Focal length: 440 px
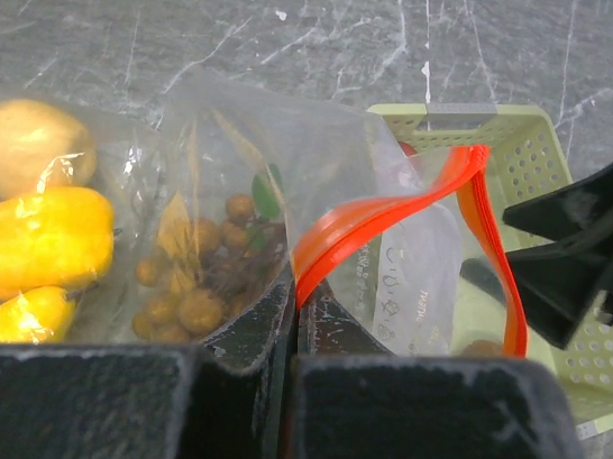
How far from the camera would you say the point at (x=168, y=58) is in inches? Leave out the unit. 16.4
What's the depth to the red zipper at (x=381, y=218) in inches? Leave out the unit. 4.9
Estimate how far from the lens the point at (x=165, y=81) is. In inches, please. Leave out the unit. 16.2
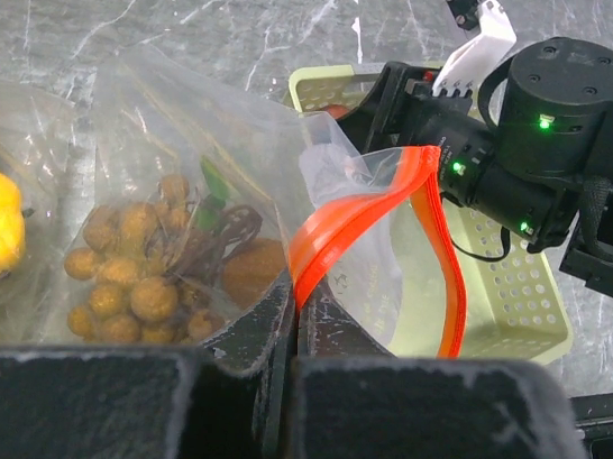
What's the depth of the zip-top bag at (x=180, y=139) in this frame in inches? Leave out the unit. 14.9
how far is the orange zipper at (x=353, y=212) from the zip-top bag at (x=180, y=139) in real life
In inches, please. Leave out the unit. 11.5
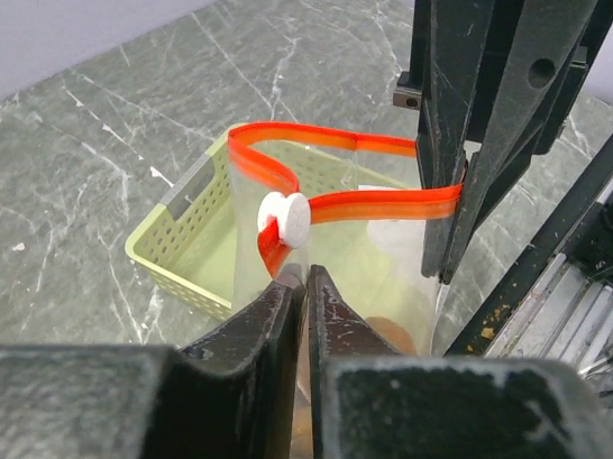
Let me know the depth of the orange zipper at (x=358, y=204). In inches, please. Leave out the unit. 5.5
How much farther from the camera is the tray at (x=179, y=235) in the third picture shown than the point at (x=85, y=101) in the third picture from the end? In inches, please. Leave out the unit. 3.9
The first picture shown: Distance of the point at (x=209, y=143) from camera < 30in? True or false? True.
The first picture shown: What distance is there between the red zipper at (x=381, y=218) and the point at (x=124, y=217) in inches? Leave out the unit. 11.1
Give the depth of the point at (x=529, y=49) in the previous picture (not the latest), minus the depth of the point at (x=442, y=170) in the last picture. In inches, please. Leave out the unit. 2.9
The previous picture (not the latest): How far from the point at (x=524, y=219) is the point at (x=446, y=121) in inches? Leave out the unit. 3.3
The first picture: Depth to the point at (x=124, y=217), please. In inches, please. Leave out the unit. 13.9
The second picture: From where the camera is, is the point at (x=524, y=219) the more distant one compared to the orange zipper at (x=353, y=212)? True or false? True.
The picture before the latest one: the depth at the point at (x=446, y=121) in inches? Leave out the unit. 11.8
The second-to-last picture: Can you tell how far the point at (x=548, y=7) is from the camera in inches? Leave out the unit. 25.5
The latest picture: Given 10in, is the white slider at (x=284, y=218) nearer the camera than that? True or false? True.
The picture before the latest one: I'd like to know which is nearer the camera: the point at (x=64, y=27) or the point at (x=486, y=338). point at (x=64, y=27)
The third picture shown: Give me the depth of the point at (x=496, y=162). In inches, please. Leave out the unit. 5.8
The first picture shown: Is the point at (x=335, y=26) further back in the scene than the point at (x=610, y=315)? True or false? True.
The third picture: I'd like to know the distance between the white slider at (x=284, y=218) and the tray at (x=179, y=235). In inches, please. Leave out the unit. 15.2
